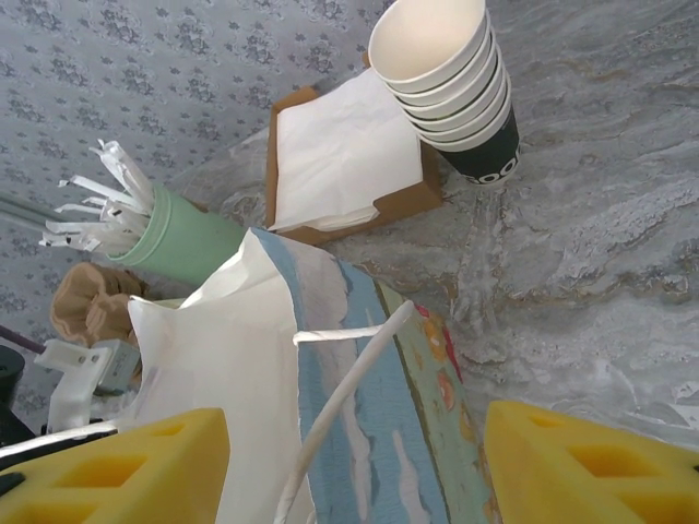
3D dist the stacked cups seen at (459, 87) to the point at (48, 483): 31.4 centimetres
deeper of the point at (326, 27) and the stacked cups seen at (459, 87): the point at (326, 27)
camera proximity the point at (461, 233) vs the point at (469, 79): the point at (469, 79)
